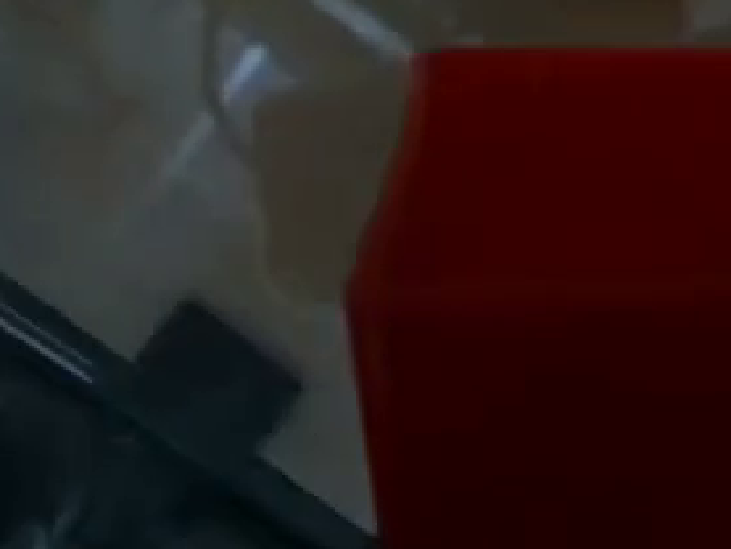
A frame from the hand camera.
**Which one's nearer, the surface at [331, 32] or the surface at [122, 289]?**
the surface at [331, 32]

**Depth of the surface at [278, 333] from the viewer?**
6.0 inches

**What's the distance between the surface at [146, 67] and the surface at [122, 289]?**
1.5 inches

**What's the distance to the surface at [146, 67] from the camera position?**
5.6 inches

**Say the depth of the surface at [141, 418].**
6.5 inches

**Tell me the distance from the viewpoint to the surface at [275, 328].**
6.0 inches

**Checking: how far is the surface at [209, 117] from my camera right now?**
5.6 inches

